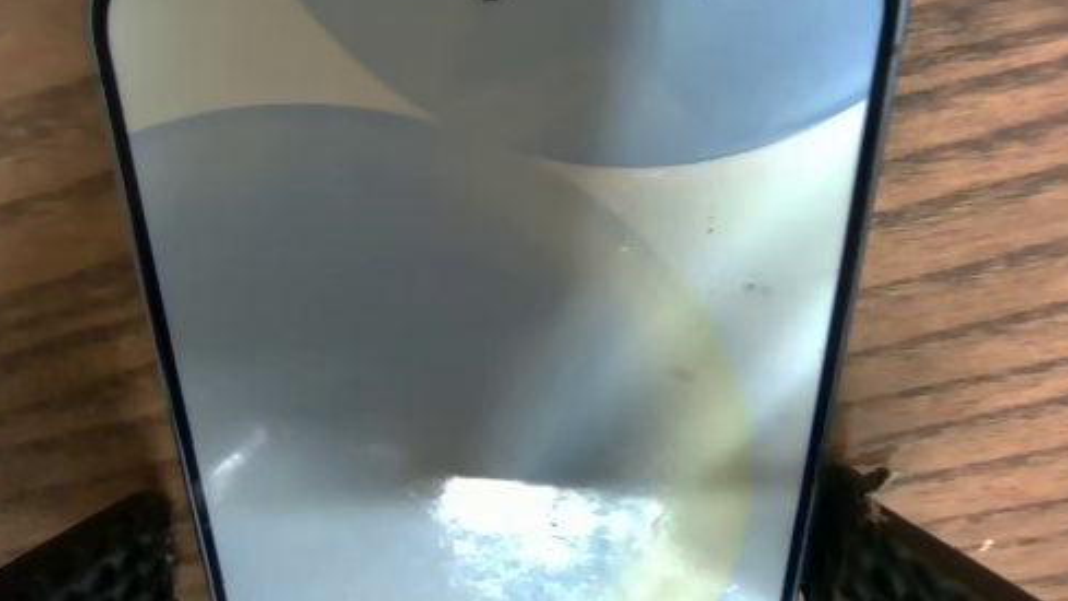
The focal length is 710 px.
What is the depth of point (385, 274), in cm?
7.5
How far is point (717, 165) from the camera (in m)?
0.070
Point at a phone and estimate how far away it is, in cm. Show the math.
Position in the image: (499, 278)
Opposite edges: (145, 285), (855, 285)
Apparent size = 855 - 145 = 710 px
Real size ≈ 7.5 cm
Distance from the camera = focal length * real size / apparent size = 710 * 7.5 / 710 = 7.5 cm
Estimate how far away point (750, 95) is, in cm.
6.7
